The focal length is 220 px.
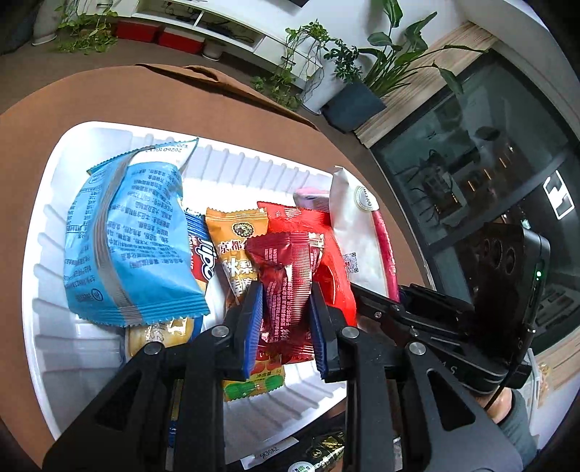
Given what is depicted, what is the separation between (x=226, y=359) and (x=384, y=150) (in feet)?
9.122

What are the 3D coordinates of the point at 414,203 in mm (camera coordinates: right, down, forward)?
(1484, -316, 2226)

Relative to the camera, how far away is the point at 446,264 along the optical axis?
6.154 ft

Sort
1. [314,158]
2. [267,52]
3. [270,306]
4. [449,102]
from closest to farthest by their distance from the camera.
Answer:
1. [270,306]
2. [314,158]
3. [267,52]
4. [449,102]

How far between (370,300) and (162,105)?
30.9cm

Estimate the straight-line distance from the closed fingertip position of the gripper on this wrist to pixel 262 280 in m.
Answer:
0.017

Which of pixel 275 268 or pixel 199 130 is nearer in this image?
pixel 275 268

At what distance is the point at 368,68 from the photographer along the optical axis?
1571 millimetres

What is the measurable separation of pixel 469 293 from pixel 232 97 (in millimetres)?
2511

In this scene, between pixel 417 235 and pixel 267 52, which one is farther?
pixel 417 235

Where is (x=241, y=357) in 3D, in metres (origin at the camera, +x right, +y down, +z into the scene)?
(-0.014, 0.043, 0.068)

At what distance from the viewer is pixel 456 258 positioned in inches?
71.13

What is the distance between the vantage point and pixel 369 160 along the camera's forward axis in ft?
7.003

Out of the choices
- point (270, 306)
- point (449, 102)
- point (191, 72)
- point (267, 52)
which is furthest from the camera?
point (449, 102)

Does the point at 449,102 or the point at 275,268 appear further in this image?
the point at 449,102

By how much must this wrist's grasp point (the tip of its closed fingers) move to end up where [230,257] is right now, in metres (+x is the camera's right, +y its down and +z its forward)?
(-0.031, -0.020, 0.001)

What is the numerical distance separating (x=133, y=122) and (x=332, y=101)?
2023 mm

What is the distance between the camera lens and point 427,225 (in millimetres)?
2112

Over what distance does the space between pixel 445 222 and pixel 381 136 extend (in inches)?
46.00

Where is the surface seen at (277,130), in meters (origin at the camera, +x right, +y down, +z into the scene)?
(-0.009, -0.169, 0.348)

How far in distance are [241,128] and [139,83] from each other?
0.168 metres

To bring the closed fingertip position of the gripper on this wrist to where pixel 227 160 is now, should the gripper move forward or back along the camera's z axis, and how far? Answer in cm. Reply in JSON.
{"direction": "forward", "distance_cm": 5.8}

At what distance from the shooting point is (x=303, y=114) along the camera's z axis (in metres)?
1.659

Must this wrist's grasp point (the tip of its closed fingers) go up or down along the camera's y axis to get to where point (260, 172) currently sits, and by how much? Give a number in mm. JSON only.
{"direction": "up", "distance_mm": 93}

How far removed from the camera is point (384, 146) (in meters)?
2.312

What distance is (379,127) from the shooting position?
201.5 cm

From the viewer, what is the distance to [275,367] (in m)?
0.121
